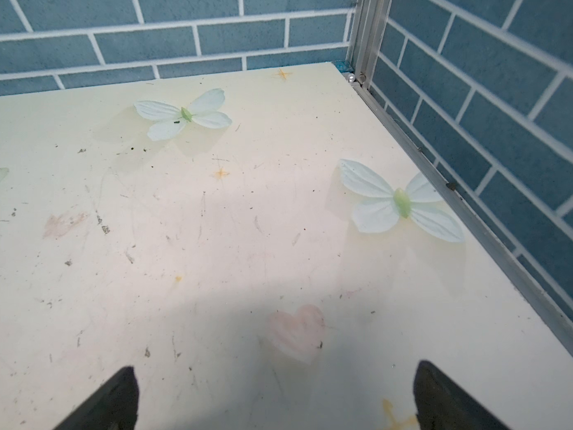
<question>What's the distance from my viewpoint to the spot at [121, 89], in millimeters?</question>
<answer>349 mm</answer>
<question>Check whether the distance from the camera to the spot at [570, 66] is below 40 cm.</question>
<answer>Yes</answer>
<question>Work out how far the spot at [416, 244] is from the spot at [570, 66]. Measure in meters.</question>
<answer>0.160 m</answer>
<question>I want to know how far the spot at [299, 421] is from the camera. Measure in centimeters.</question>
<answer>14.5 cm</answer>
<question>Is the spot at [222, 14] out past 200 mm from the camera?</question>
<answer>Yes</answer>
